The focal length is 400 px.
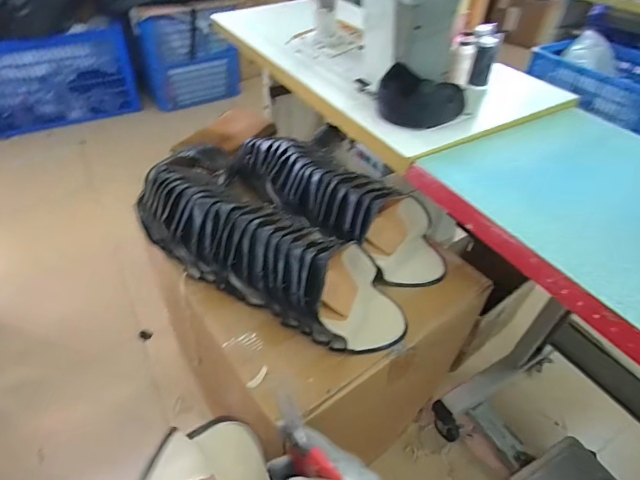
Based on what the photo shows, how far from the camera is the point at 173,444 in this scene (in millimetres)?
327

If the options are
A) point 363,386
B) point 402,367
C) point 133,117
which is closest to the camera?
point 363,386

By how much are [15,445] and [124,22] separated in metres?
2.139

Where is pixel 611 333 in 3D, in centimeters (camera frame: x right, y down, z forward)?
(41.3, 13.2, 59.6)

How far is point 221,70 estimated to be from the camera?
8.066ft

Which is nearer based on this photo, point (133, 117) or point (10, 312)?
point (10, 312)

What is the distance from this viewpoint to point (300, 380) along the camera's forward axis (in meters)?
0.631

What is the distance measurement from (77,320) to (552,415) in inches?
64.11

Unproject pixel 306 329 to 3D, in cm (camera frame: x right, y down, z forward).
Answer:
(-2.3, 14.7, 65.1)

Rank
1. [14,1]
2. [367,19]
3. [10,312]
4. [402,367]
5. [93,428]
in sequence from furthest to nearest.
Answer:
[14,1] → [10,312] → [93,428] → [367,19] → [402,367]

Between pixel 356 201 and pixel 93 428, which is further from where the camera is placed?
pixel 93 428

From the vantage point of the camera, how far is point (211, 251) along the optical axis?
69.4 cm

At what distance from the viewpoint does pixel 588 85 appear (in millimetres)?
1608

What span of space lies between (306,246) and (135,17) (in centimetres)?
216.3

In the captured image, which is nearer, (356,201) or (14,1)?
(356,201)

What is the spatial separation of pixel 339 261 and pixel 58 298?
3.998 feet

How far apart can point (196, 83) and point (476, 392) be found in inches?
89.30

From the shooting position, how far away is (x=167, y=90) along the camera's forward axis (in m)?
2.392

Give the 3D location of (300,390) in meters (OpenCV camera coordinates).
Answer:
(-0.032, 0.232, 0.615)

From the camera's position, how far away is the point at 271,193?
86.8 centimetres

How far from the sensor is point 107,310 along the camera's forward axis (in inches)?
53.19

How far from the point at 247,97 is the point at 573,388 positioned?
2359mm

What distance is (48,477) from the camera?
1.030 meters
